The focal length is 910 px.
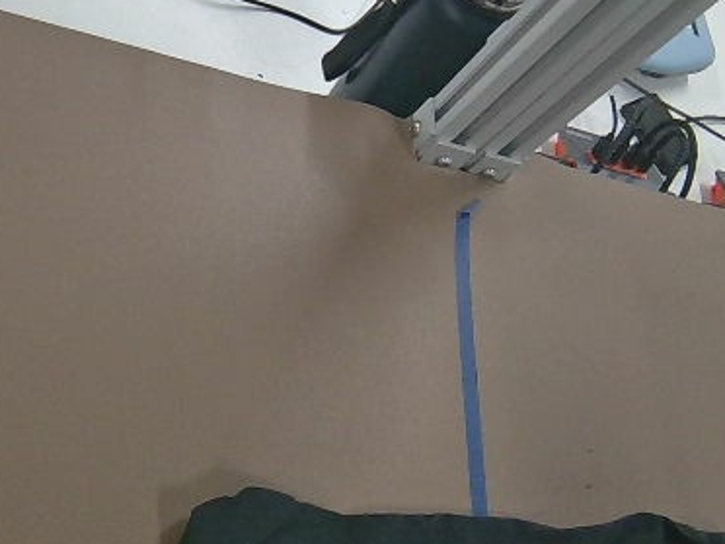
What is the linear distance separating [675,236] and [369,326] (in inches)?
10.24

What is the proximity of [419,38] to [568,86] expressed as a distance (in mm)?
94

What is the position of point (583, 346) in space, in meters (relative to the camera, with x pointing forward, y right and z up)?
(0.557, 0.133, -0.045)

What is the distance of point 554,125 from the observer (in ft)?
1.710

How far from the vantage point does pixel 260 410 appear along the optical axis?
441 millimetres

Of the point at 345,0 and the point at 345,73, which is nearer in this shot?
the point at 345,73

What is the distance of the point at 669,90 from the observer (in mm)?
872

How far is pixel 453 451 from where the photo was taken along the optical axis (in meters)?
0.484

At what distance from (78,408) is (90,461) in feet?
0.080

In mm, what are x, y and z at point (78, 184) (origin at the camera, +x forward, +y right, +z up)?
(443, -141, 44)

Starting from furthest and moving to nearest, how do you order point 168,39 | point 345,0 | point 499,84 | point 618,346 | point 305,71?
point 345,0 → point 305,71 → point 168,39 → point 618,346 → point 499,84

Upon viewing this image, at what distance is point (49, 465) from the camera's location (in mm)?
384

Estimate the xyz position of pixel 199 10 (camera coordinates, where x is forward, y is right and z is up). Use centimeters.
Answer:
(66.2, -12.0, 19.2)

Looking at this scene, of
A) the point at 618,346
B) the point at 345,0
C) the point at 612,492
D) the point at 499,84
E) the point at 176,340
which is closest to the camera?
the point at 176,340

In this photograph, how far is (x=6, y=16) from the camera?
461 millimetres

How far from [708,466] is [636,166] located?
27.8cm

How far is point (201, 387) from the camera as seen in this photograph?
0.431 metres

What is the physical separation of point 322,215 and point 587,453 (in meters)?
0.203

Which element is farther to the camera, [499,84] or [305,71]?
[305,71]

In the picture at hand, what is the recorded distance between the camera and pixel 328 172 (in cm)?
51.8

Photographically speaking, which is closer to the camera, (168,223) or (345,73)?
(168,223)

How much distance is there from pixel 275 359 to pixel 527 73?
0.198 metres

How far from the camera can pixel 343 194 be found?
1.697 ft
